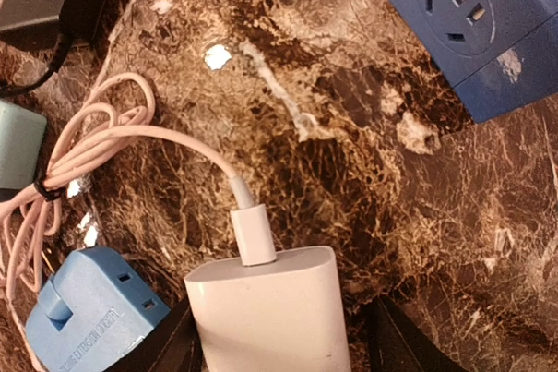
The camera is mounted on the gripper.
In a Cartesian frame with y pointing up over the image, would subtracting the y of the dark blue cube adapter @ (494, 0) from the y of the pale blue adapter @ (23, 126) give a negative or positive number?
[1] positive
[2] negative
2
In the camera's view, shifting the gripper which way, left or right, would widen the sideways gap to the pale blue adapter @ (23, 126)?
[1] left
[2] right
2
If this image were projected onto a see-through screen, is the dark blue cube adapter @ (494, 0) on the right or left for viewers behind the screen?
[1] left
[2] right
1
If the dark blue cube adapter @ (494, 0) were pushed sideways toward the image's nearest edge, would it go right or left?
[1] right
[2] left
1
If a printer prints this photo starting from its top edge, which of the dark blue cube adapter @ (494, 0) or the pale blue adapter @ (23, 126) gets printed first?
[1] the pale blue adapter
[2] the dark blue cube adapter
2
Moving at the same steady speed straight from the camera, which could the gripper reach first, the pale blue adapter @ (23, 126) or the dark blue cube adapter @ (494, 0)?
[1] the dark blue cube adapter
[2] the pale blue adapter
1
